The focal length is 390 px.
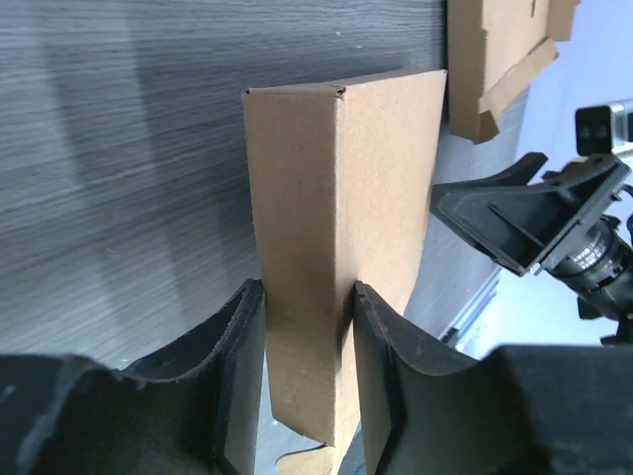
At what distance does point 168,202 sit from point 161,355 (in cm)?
10.2

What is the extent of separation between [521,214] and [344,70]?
0.16m

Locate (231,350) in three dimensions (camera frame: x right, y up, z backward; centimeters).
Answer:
(-1.9, -2.5, -8.6)

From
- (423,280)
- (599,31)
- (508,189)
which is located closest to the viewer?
(508,189)

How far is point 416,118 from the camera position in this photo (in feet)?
0.67

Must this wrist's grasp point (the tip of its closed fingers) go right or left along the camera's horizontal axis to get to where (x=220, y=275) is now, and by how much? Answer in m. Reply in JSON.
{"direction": "left", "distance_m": 0.047}

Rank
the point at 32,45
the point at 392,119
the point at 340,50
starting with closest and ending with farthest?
the point at 32,45 → the point at 392,119 → the point at 340,50

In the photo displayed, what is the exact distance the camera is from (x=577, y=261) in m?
0.30

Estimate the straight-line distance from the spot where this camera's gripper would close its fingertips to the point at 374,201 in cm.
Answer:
4.3

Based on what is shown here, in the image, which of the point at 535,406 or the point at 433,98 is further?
the point at 433,98

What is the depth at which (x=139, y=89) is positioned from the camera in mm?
143

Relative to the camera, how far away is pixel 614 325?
2.044 feet

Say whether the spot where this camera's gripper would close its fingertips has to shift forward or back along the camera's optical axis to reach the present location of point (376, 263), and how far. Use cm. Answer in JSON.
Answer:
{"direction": "forward", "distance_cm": 2.8}

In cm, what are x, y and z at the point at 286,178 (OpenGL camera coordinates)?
(-0.9, 1.8, -11.4)

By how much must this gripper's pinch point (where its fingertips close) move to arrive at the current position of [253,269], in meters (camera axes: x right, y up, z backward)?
(-0.032, 0.001, -0.068)

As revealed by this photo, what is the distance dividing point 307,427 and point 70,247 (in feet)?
0.38

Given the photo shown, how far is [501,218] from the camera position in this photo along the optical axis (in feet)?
0.90

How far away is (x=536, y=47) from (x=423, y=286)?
0.33m

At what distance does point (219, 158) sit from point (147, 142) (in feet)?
0.11

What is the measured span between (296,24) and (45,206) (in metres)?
0.14

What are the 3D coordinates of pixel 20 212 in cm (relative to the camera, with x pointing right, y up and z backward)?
(-9.7, 0.9, -12.5)

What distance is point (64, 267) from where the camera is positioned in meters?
0.14

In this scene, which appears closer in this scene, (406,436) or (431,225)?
(406,436)

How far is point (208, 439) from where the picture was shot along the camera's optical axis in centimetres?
6.7

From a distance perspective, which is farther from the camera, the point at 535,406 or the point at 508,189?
the point at 508,189

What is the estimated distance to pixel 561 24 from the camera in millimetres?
464

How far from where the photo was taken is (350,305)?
143 mm
